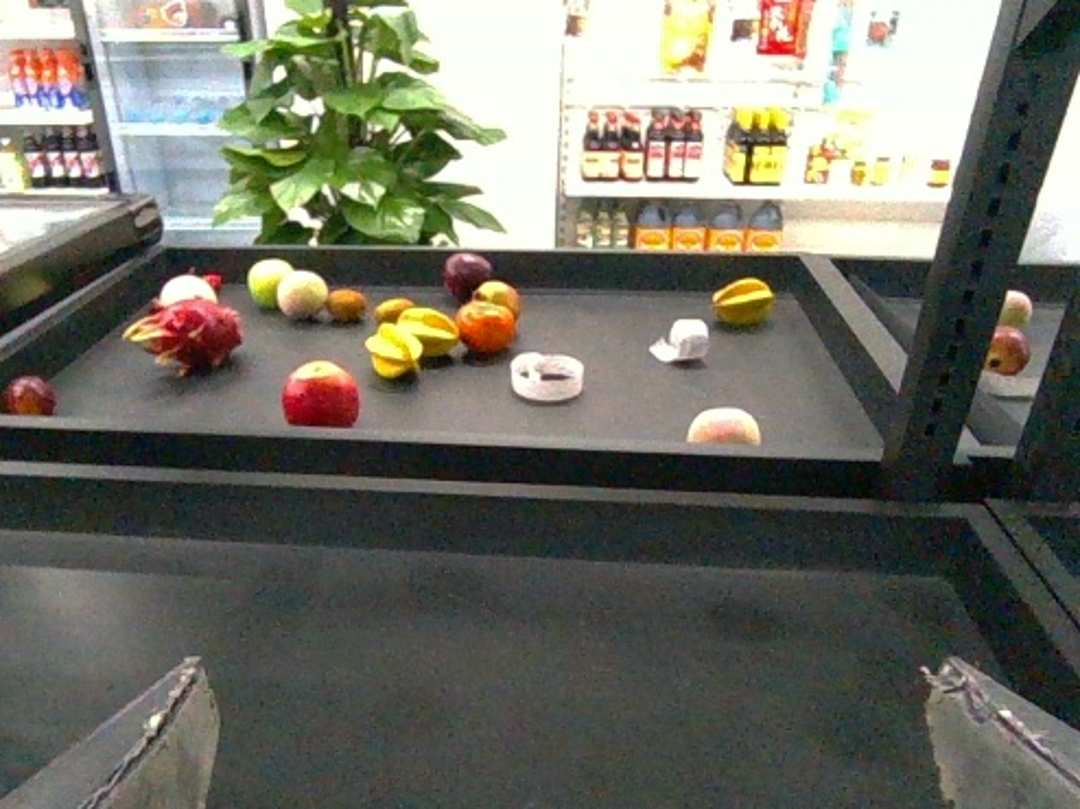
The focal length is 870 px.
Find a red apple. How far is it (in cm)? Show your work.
Position in the image: (318, 392)
Endpoints: (283, 394), (359, 394)
Apparent size = 359 - 283 = 76 px
Real size ≈ 9.2 cm
Distance from the camera = focal length × real size / apparent size = 870 × 9.2 / 76 = 105.3 cm
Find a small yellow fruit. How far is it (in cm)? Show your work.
Position in the image: (746, 300)
Endpoints: (713, 302), (772, 302)
Apparent size = 772 - 713 = 59 px
Real size ≈ 9.0 cm
Distance from the camera = focal length × real size / apparent size = 870 × 9.0 / 59 = 132.7 cm
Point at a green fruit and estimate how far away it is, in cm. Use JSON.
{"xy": [270, 272], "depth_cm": 145.2}
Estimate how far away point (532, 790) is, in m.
0.61
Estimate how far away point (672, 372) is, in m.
1.20
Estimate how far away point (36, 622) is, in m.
0.76
